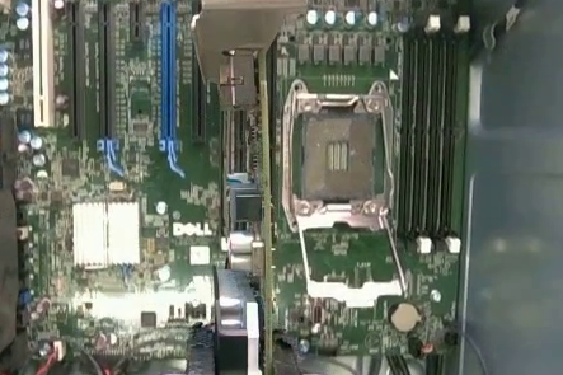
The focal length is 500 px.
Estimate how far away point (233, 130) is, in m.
0.34
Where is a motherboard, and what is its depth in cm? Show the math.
Location: (137, 173)
Edges: (16, 137), (463, 127)
Span in the image = √((463 - 16)² + (137 - 127)²) = 447 px
Physical span ≈ 30.5 cm
Distance = focal length × physical span / span in the image = 500 × 30.5 / 447 = 34.1 cm
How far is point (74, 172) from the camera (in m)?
0.34
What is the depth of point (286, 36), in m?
0.34
